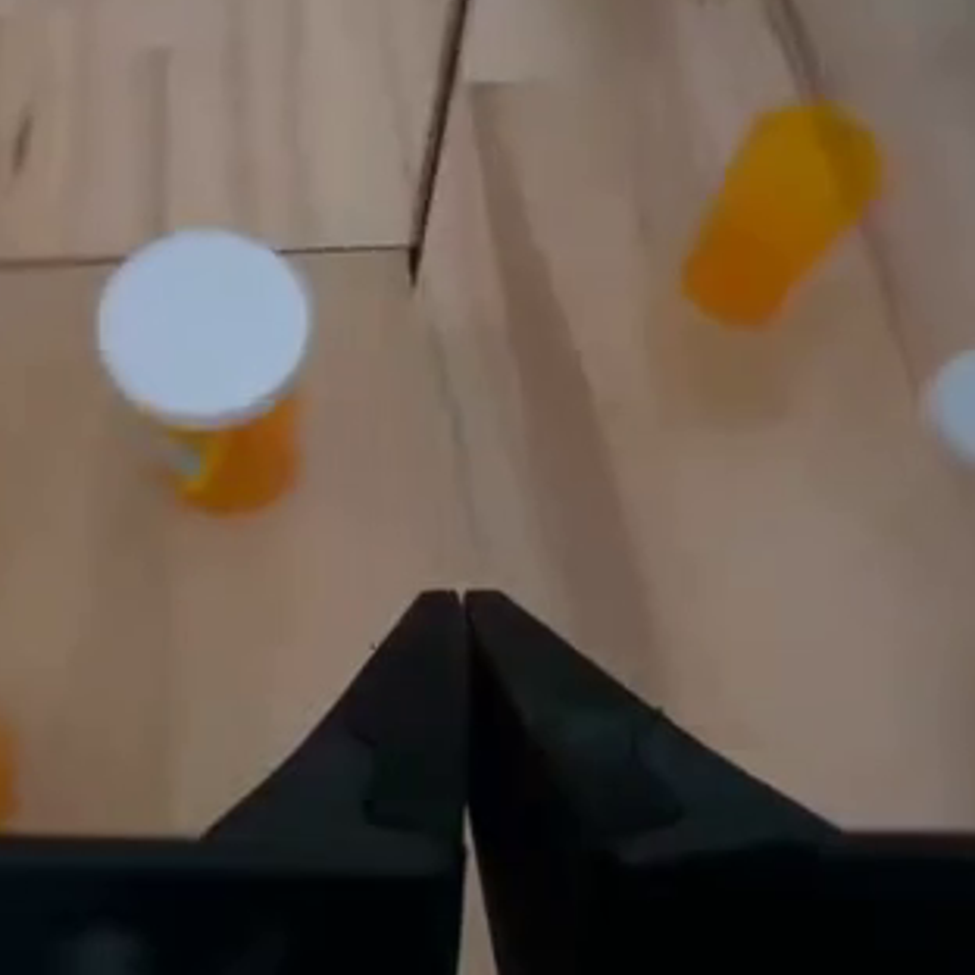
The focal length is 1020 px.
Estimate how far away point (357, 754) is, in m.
0.069
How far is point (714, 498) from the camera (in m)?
0.325
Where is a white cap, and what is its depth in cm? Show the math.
Position in the image: (204, 310)
Edge pixels: (105, 297), (300, 362)
Span in pixels = sqrt((300 - 105)^2 + (362 - 297)^2) = 206 px
True span: about 4.3 cm
Depth = focal length * true span / span in pixels = 1020 * 4.3 / 206 = 21.3 cm
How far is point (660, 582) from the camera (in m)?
0.312
